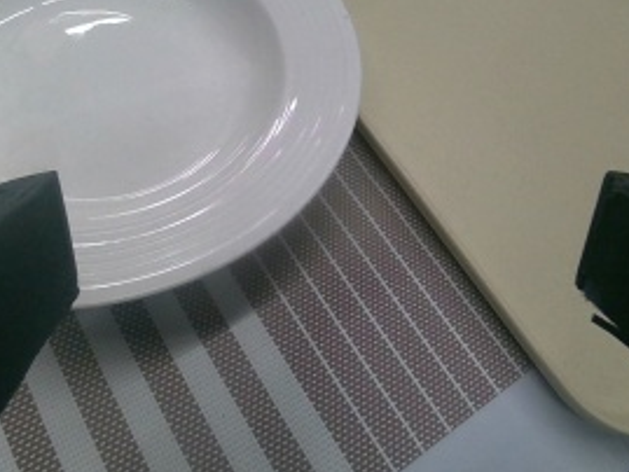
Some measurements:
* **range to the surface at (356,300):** 198 mm
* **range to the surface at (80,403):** 165 mm
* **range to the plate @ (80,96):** 210 mm
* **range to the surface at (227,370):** 178 mm
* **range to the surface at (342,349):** 189 mm
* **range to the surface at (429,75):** 252 mm
